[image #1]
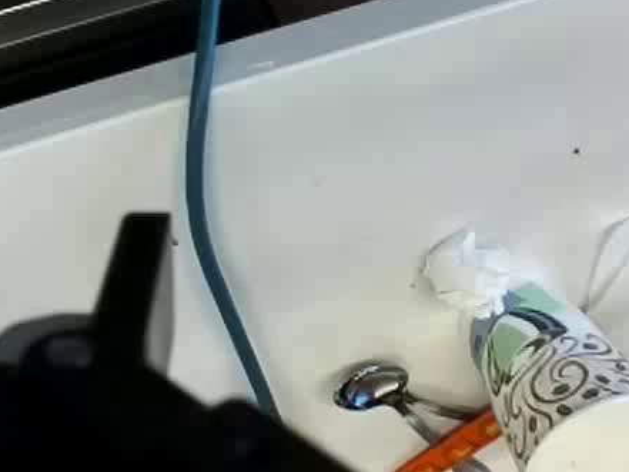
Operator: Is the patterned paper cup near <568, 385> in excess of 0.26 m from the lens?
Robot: yes
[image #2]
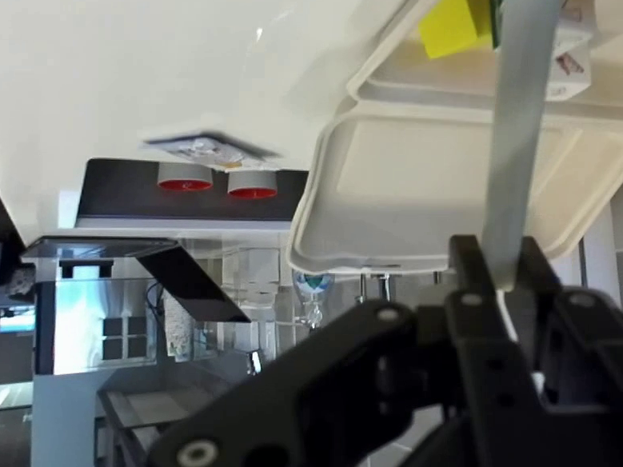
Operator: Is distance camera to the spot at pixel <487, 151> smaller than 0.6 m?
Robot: yes
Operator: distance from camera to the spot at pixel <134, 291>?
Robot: 3.142 m
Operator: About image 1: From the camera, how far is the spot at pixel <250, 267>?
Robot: 0.534 m
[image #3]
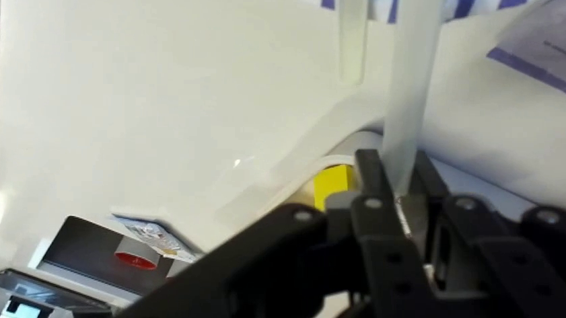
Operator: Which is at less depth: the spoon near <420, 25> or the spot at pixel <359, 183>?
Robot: the spoon near <420, 25>
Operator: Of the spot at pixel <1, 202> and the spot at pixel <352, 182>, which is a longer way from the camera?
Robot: the spot at pixel <1, 202>
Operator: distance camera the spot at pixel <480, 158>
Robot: 0.267 m
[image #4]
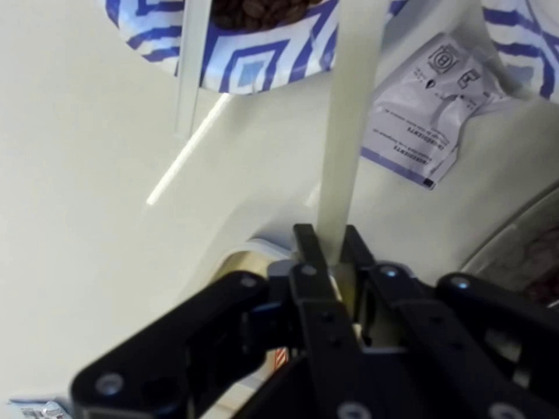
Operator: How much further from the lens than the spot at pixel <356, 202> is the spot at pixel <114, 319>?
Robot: 0.082 m
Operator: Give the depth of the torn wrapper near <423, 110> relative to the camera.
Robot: 0.227 m
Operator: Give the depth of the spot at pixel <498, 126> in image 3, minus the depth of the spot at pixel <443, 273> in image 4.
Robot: -0.066 m
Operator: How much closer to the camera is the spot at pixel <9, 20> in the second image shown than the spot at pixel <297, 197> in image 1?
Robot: 0.224 m
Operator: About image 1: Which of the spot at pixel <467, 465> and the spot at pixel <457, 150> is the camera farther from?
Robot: the spot at pixel <467, 465>
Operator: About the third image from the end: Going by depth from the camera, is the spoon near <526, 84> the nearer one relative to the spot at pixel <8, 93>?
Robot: yes
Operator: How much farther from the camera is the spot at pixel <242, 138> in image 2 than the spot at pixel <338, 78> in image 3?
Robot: 0.260 m
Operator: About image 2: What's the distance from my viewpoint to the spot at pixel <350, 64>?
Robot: 0.340 m
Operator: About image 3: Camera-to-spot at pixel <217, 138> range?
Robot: 0.329 m
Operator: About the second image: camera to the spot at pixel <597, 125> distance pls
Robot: 0.356 m
